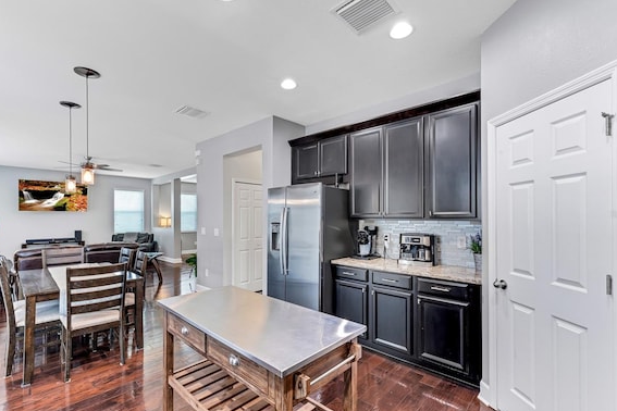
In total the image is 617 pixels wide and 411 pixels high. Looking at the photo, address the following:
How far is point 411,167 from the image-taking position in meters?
3.05

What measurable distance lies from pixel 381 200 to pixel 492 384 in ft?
6.16

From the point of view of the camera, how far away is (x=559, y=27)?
1.70 meters

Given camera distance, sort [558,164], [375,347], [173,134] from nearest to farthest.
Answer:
[558,164] < [375,347] < [173,134]

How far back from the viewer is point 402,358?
2761 millimetres

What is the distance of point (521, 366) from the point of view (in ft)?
6.19

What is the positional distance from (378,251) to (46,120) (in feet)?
16.3

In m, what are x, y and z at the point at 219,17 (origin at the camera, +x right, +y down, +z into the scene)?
(-0.63, -1.32, 2.06)

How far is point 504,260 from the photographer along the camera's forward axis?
80.5 inches

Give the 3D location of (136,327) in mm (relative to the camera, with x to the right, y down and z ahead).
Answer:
(-1820, 1297, 2965)

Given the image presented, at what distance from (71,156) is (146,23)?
19.0 ft

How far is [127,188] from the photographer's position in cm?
950

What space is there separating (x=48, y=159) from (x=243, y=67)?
22.3ft

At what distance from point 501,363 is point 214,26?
319 cm

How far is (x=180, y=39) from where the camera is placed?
7.53ft

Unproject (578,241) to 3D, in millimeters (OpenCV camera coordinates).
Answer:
(1432, 197, 1567)

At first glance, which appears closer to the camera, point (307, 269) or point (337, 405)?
point (337, 405)

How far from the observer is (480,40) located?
2.36 metres

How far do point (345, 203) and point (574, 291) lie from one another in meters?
2.28

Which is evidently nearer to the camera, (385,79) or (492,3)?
(492,3)

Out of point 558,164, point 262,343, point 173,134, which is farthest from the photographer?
point 173,134

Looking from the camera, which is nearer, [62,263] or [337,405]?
[337,405]

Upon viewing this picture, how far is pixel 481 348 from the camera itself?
232 centimetres
